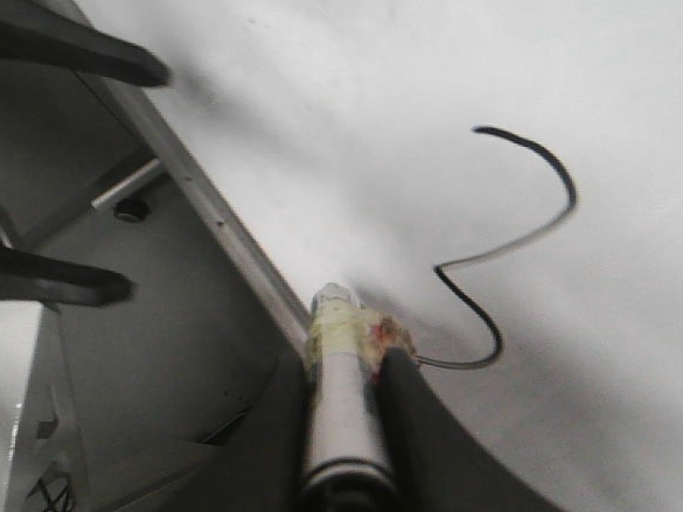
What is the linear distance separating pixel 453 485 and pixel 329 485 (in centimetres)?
1.7

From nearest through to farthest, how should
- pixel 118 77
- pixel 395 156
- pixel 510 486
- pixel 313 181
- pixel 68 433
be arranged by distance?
pixel 510 486
pixel 118 77
pixel 395 156
pixel 313 181
pixel 68 433

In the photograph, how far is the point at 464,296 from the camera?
0.664 ft

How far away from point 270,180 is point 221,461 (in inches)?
7.58

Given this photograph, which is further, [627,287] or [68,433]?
[68,433]

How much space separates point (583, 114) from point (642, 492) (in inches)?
4.46

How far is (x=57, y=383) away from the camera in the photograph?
1.548ft

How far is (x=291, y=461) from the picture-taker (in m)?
0.078

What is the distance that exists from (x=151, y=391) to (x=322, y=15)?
0.883 meters

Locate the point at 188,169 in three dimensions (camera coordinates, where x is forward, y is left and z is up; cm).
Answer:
(30.2, 8.1, 4.6)

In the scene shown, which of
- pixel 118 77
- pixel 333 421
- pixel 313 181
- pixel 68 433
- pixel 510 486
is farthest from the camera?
pixel 68 433

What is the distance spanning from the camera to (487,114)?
0.599 ft

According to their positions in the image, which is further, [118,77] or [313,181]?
[313,181]

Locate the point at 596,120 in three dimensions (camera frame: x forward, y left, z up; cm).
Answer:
(16.1, -7.2, 3.8)

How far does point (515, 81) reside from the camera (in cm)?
17.4

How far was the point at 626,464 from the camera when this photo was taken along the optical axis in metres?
0.175

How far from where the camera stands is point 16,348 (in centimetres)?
42.7

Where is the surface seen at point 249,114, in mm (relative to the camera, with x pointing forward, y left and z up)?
(259, 42, 64)

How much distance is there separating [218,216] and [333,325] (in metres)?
0.170

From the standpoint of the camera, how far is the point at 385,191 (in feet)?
0.709

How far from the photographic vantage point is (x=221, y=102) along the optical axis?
0.271 meters

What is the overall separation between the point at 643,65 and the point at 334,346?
110 millimetres

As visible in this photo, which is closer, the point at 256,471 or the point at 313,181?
the point at 256,471
